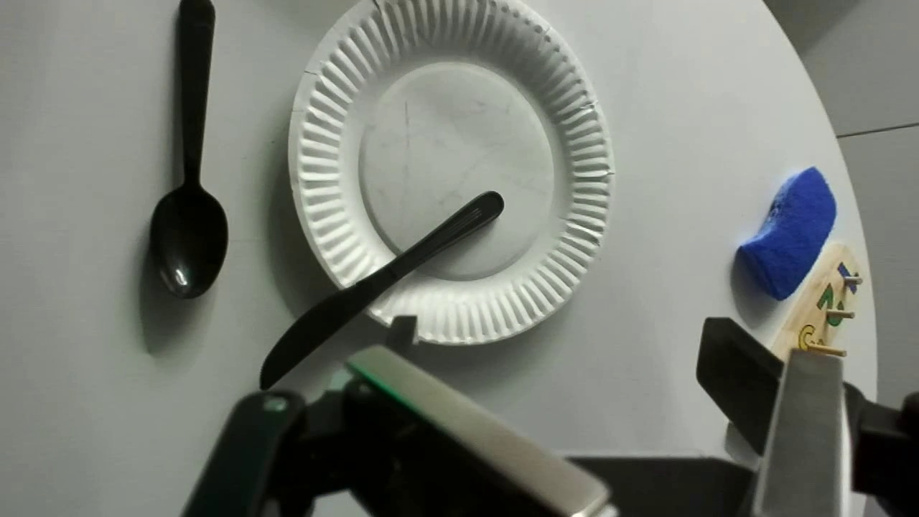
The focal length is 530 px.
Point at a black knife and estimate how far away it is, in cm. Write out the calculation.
Location: (395, 273)
Opposite edges: (261, 370), (497, 193)
Size in the image = √((497 - 261)² + (370 - 193)²) = 295 px
Physical size ≈ 17.8 cm
Depth = focal length · physical size / size in the image = 530 · 17.8 / 295 = 32.0 cm
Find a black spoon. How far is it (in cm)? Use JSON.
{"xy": [189, 236], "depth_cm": 26.8}
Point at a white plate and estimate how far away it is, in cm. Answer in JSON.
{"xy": [460, 129], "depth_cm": 33.7}
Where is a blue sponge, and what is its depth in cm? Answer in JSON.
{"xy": [789, 234], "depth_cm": 45.1}
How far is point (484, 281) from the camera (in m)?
0.346
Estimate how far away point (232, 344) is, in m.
0.289
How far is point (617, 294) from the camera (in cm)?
39.6
